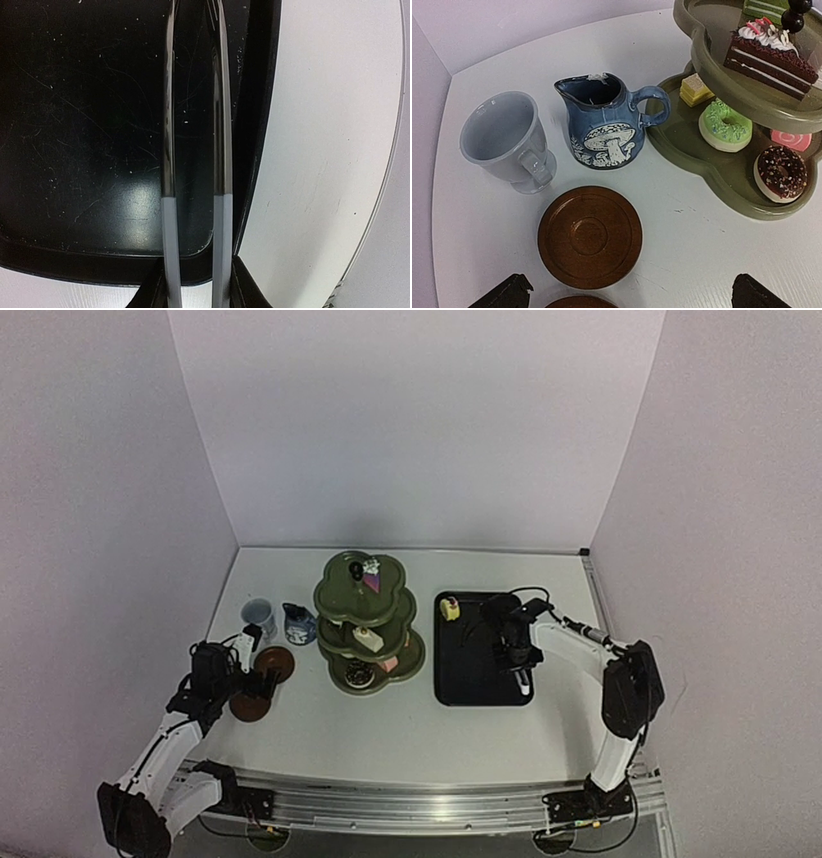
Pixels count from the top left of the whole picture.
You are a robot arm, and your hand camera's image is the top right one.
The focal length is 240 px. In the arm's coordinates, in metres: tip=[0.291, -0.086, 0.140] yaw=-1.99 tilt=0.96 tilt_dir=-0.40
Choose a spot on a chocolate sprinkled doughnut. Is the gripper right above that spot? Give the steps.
Chocolate sprinkled doughnut: pixel (780, 171)
Going straight down, the gripper lands at: (636, 292)
Gap right in the picture ≈ 0.164 m
Gap up in the picture ≈ 0.115 m
Picture right, in the arm's axes = (cos(yaw), sin(yaw)) = (cos(-1.99), sin(-1.99)) = (-0.407, -0.913)
Picture up, in the arm's axes = (-sin(yaw), cos(yaw)) = (0.913, -0.407)
Move = gap right × picture right + gap up × picture up = 0.164 × (-0.407, -0.913) + 0.115 × (0.913, -0.407) = (0.038, -0.197) m
Goal = tip + move = (0.291, -0.086) + (0.038, -0.197) = (0.329, -0.283) m
Length of the move = √(0.038² + (-0.197)²) = 0.201 m
Lined up (within 0.02 m)? 0.201 ≥ 0.02, so no
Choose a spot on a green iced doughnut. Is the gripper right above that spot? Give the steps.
Green iced doughnut: pixel (725, 127)
Going straight down, the gripper lands at: (636, 292)
Gap right in the picture ≈ 0.102 m
Gap up in the picture ≈ 0.168 m
Picture right, in the arm's axes = (cos(yaw), sin(yaw)) = (cos(-1.99), sin(-1.99)) = (-0.407, -0.913)
Picture up, in the arm's axes = (-sin(yaw), cos(yaw)) = (0.913, -0.407)
Move = gap right × picture right + gap up × picture up = 0.102 × (-0.407, -0.913) + 0.168 × (0.913, -0.407) = (0.112, -0.162) m
Goal = tip + move = (0.291, -0.086) + (0.112, -0.162) = (0.403, -0.248) m
Length of the move = √(0.112² + (-0.162)²) = 0.197 m
Lined up (within 0.02 m)? 0.197 ≥ 0.02, so no
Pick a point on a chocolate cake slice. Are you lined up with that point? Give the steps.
Chocolate cake slice: pixel (767, 57)
Going straight down, the gripper lands at: (636, 292)
Gap right in the picture ≈ 0.097 m
Gap up in the picture ≈ 0.141 m
Picture right, in the arm's axes = (cos(yaw), sin(yaw)) = (cos(-1.99), sin(-1.99)) = (-0.407, -0.913)
Picture up, in the arm's axes = (-sin(yaw), cos(yaw)) = (0.913, -0.407)
Move = gap right × picture right + gap up × picture up = 0.097 × (-0.407, -0.913) + 0.141 × (0.913, -0.407) = (0.089, -0.146) m
Goal = tip + move = (0.291, -0.086) + (0.089, -0.146) = (0.380, -0.232) m
Length of the move = √(0.089² + (-0.146)²) = 0.171 m
Lined up (within 0.02 m)? 0.171 ≥ 0.02, so no
